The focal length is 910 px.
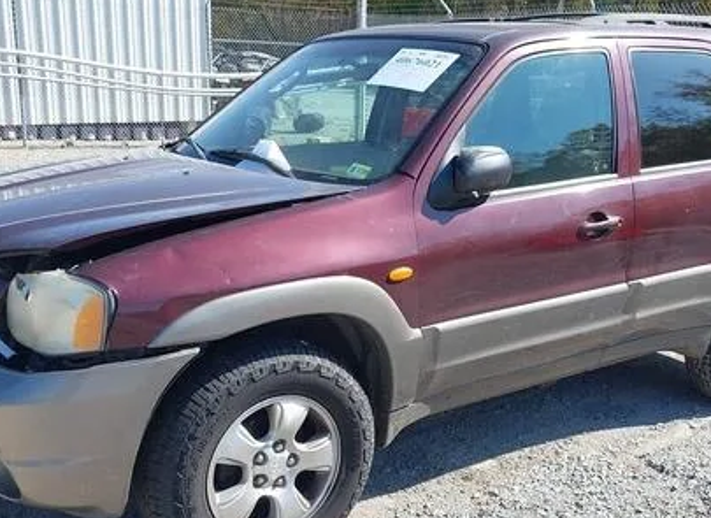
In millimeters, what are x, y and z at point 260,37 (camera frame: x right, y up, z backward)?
(-1881, 4390, -18353)

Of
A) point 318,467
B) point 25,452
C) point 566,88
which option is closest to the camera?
point 25,452

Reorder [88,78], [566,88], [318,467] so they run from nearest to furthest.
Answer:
[318,467], [566,88], [88,78]

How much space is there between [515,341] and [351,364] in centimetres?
70

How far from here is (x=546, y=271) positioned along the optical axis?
11.8 ft

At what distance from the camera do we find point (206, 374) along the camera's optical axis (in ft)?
9.37

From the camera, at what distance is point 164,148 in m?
4.19

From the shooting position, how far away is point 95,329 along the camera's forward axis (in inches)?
104

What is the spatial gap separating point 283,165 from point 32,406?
1374 millimetres

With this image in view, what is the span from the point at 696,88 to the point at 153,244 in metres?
2.72

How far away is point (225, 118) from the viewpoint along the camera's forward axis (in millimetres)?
4155

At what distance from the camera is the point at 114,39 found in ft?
46.3

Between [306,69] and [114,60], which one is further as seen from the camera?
[114,60]

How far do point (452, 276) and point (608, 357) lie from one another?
1.12 metres

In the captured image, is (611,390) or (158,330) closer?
(158,330)

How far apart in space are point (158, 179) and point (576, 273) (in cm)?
169

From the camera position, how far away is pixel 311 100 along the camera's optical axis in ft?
12.9

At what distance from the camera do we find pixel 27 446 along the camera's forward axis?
263cm

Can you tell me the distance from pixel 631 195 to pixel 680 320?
739 mm

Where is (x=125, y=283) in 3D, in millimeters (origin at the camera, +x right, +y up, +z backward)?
(-671, -72, -2681)

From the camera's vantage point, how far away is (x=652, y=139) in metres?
3.98

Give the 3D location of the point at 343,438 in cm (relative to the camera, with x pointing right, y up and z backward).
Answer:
(-4, -62, -316)

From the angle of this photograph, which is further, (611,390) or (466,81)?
(611,390)
